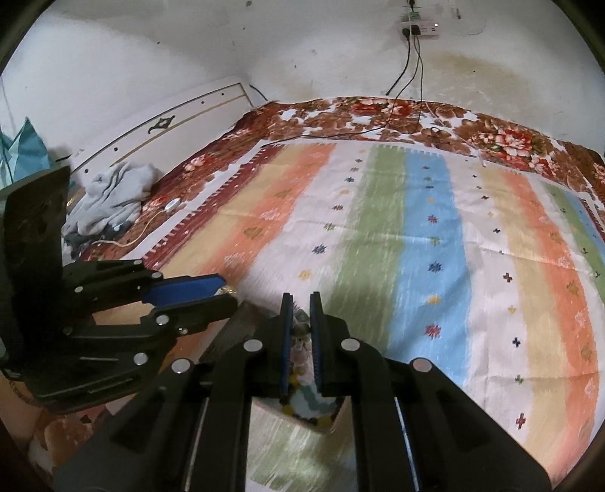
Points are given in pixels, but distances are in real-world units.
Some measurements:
[request] distance point (x=193, y=129) and point (x=133, y=193)
[reply] Approx. 0.51m
[request] I want to know how far point (x=188, y=296) is from the camera.
[reply] Approx. 0.14m
[request] Distance of point (x=226, y=236) from the lens?
[reply] Approx. 0.44m
[request] What is the distance between the camera and point (x=406, y=223)?
[reply] Approx. 0.40m
[request] Please determine whether point (x=193, y=129) is closer to the camera than point (x=133, y=193). Reply YES or NO.
[reply] NO
[request] For this image, determine the depth of point (x=229, y=129).
[reply] Approx. 1.03m
[request] Range to point (x=411, y=111)?
[reply] Approx. 0.80m
